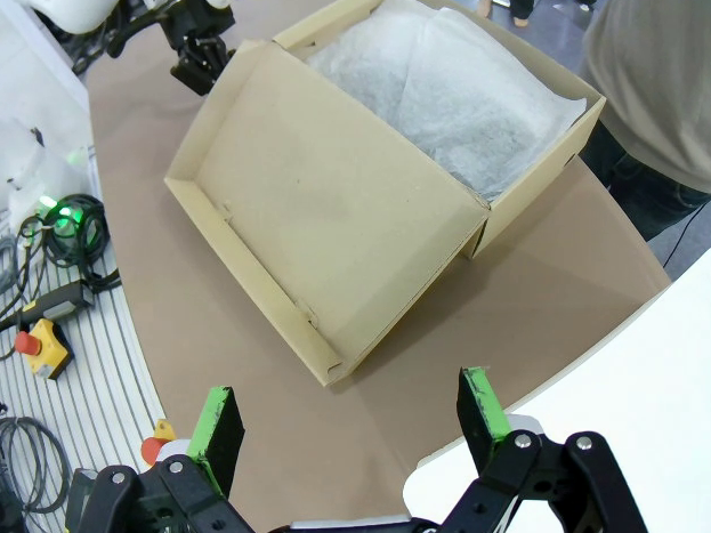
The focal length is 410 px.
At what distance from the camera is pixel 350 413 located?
1.306 feet

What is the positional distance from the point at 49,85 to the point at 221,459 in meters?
1.927

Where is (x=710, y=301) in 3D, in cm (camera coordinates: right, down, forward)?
(30.1, 2.8, 25.5)

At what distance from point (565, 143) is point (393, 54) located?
22.5 centimetres

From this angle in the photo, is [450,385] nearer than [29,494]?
Yes

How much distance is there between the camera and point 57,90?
4.398 ft

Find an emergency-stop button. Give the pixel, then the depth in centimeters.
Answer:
[34, 347], 53.3 centimeters

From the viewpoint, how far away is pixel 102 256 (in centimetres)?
67.3

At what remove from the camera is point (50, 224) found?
2.046 feet

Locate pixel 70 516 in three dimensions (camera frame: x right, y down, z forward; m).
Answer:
(-0.463, 0.403, 0.461)

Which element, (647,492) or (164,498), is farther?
(647,492)

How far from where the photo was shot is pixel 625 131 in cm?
53.9

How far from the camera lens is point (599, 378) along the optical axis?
25.2 cm

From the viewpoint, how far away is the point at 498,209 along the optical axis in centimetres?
34.8

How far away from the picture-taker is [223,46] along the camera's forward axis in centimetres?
48.2

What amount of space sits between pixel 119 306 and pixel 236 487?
0.407 metres

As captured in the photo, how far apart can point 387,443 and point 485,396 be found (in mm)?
303
